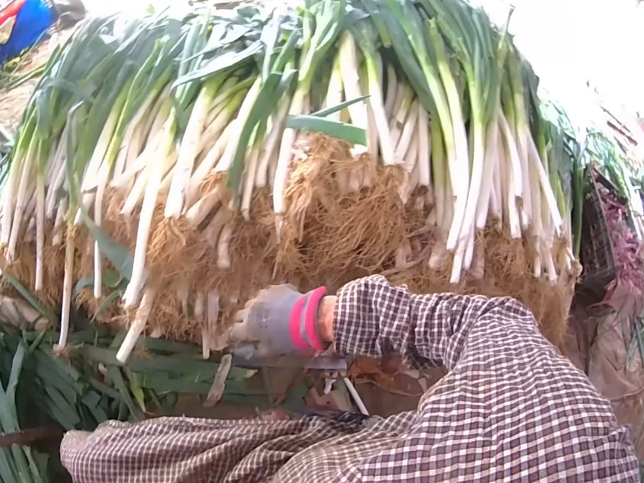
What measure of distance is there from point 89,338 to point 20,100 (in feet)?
3.950

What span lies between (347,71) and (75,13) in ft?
5.676

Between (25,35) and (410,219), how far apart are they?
1.965 m

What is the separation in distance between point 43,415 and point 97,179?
0.649m

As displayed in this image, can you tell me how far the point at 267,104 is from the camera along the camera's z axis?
623mm

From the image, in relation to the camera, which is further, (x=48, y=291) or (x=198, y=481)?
(x=48, y=291)

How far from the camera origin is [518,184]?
64.8 centimetres

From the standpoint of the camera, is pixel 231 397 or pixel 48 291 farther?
pixel 231 397

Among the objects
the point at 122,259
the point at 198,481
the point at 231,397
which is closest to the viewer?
the point at 198,481

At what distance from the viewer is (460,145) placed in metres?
0.644

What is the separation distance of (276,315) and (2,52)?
6.377 ft

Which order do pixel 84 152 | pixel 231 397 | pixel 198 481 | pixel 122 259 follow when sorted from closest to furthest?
1. pixel 198 481
2. pixel 122 259
3. pixel 84 152
4. pixel 231 397

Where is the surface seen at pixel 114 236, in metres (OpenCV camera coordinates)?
(-0.382, -0.014, 0.559)

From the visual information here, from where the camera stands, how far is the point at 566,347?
3.397 ft

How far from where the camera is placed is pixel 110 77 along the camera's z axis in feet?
2.104

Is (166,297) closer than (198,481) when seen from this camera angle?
No

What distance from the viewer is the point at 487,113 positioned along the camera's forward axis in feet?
2.112

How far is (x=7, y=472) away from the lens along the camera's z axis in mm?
361

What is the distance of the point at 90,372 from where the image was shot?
663 millimetres

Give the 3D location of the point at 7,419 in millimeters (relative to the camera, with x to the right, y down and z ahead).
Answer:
(-643, 376, 422)

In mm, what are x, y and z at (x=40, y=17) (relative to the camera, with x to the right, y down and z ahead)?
(-1381, -1247, 1067)

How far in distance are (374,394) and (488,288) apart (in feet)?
1.331

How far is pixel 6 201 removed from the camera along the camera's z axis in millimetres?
535
